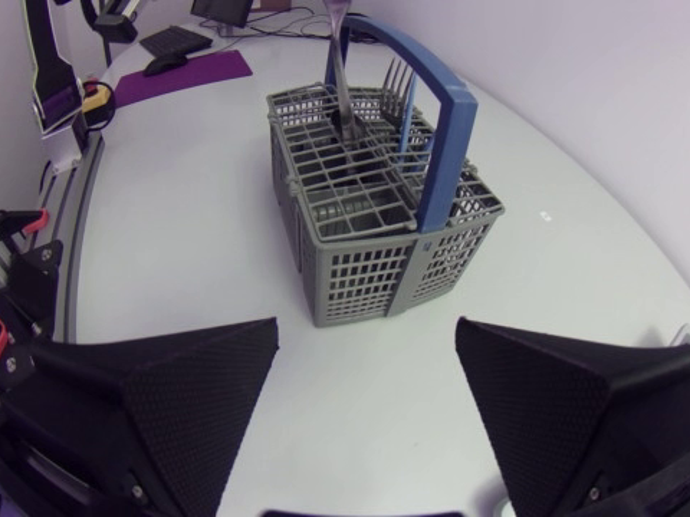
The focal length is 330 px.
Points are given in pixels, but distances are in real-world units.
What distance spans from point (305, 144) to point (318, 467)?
25.6 centimetres

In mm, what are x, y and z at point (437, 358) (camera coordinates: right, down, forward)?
(82, 90, 276)

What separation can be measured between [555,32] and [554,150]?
0.281m

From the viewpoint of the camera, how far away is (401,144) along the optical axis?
0.257m

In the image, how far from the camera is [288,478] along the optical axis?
0.662 ft

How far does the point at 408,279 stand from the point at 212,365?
0.653 feet

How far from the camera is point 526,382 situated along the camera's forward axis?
0.060m

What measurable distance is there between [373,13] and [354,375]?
132.9cm

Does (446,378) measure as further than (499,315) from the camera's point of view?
No

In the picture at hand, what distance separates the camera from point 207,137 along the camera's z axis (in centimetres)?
46.1

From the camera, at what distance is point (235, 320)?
28.1 centimetres

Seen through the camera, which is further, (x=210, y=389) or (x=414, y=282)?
(x=414, y=282)

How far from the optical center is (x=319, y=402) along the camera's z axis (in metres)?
0.244

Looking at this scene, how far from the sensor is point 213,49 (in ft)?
2.527

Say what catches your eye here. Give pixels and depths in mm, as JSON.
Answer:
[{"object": "basket", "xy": [371, 216], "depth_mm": 212}]

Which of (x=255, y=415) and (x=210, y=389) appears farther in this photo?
(x=255, y=415)

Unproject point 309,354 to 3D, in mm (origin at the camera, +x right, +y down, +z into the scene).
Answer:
(-31, 81, 269)

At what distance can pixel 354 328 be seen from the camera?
0.947 feet
